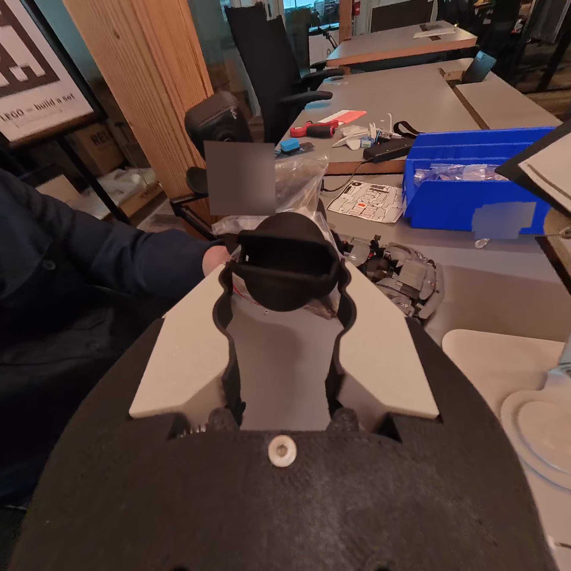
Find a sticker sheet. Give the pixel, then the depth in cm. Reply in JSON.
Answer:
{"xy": [367, 200], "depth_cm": 55.9}

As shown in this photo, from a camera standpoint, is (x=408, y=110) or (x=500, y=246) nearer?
(x=500, y=246)

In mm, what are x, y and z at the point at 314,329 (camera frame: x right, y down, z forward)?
(44, 67, 359)

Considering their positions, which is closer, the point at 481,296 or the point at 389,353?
the point at 389,353

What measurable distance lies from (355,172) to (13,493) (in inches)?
35.43

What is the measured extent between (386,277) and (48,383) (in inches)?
18.52

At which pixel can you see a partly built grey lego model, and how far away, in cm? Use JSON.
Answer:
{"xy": [401, 278], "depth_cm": 33.3}

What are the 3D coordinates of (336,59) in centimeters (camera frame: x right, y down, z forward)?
(29.4, -130.4, 138.3)

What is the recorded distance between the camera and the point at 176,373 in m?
0.069

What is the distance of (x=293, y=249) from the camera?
12.5cm

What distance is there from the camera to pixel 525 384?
0.271 metres

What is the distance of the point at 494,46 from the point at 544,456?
4.669 metres

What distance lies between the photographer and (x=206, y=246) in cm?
37.0

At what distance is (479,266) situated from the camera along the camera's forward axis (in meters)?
0.391

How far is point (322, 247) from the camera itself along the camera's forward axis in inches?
4.74

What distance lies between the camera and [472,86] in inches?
35.80

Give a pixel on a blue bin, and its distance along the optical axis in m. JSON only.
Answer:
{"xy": [463, 197], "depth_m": 0.398}

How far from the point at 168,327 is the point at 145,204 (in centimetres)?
252.0

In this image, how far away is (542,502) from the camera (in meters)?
0.211
